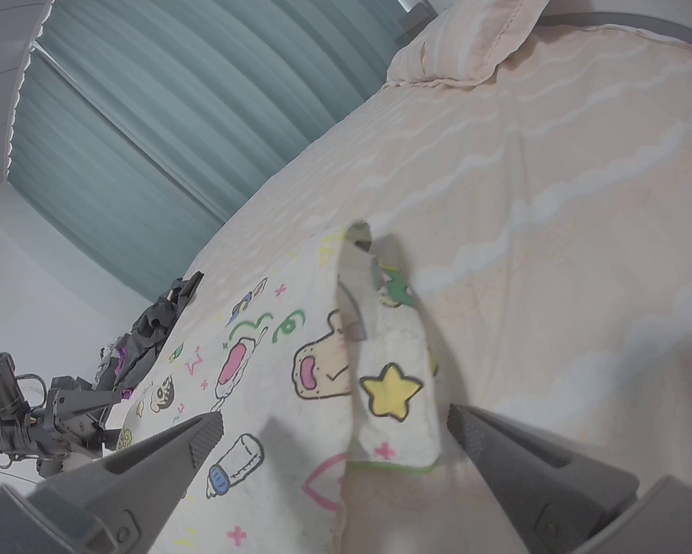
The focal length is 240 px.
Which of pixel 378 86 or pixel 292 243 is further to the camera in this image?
pixel 378 86

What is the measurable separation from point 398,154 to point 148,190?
200.8 centimetres

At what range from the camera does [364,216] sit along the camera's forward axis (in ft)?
0.673

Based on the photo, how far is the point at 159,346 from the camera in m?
0.500

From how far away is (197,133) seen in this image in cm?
124.4

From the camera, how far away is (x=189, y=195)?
1.497m

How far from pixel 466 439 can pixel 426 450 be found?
0.047 ft

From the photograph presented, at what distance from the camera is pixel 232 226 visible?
98.1cm

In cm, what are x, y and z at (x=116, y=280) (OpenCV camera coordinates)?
(-243.8, -0.8, 191.0)

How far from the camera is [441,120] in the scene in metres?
0.243

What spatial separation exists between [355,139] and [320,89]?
3.512 ft

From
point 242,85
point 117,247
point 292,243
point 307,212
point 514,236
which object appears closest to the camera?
point 514,236

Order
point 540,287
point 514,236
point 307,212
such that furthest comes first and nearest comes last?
point 307,212 → point 514,236 → point 540,287

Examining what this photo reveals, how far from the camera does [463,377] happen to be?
7.9 centimetres

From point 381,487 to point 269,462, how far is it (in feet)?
0.144

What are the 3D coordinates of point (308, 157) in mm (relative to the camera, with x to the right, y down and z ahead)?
(-126, -411, 778)

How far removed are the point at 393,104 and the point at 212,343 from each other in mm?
573

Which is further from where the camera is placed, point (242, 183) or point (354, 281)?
point (242, 183)

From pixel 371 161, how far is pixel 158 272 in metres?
2.451

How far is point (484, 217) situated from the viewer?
12.0 centimetres

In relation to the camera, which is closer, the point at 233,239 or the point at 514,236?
the point at 514,236

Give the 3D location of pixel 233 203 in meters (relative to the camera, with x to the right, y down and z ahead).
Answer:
(-0.797, -0.538, 1.577)

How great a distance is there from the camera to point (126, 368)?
477mm
